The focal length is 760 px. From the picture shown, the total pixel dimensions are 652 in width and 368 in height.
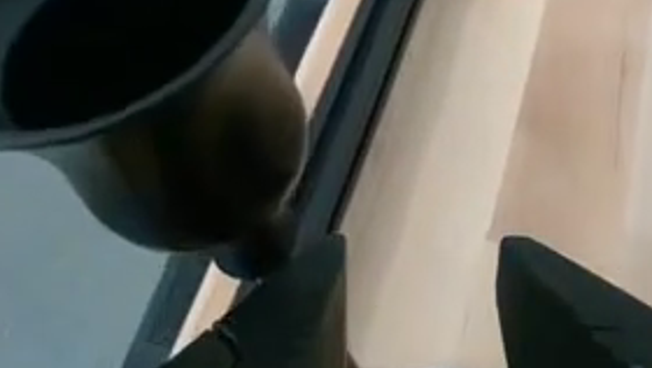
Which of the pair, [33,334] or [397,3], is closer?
[397,3]

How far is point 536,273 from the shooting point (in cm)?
9.1

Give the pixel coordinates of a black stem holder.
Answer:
(129, 59)

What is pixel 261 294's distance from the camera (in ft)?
0.281

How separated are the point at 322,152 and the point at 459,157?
0.170ft

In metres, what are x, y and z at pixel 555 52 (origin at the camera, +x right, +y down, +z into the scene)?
(0.093, -0.054, 0.300)

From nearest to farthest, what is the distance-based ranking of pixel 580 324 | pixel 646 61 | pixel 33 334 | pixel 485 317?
pixel 580 324, pixel 485 317, pixel 646 61, pixel 33 334

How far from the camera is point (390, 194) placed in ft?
0.918

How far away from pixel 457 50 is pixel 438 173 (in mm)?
60

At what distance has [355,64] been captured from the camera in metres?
0.297

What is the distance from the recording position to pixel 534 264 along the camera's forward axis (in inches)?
3.69

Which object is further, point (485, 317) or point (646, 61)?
point (646, 61)

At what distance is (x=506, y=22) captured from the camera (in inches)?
12.28

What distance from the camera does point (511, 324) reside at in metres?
0.100

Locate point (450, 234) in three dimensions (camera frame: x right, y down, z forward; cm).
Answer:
(4.4, 1.7, 26.7)

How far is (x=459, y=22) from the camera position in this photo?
0.316 m

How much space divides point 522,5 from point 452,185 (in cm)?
9.3

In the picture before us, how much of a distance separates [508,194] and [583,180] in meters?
0.027
